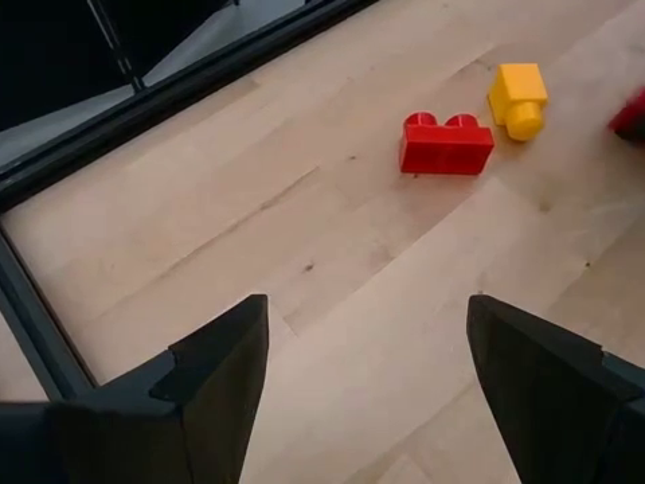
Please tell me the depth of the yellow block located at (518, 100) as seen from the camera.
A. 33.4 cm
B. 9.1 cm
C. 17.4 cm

A

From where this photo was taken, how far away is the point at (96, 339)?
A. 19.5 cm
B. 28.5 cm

B

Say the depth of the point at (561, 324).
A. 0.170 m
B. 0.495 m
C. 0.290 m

C

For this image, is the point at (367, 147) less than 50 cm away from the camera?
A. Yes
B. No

A

